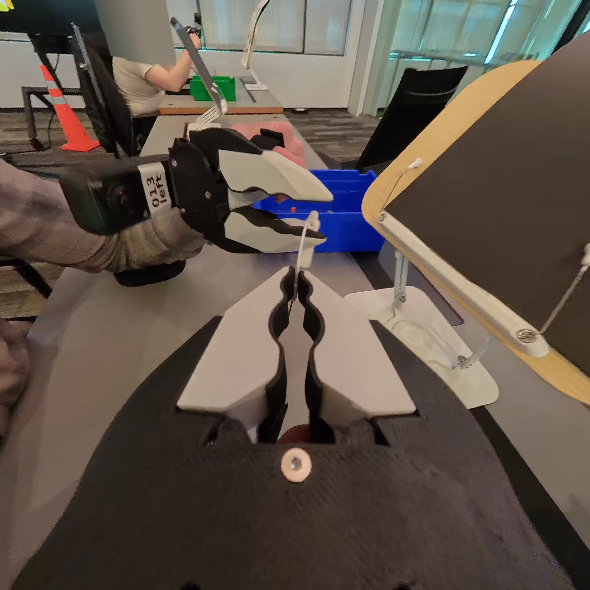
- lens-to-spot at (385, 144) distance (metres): 1.150
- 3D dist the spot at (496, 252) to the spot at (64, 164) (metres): 3.670
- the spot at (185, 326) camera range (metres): 0.399
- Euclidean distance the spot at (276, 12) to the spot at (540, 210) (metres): 5.326
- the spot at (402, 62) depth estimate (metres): 4.080
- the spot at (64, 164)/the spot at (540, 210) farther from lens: spot at (64, 164)
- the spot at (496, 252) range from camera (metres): 0.238
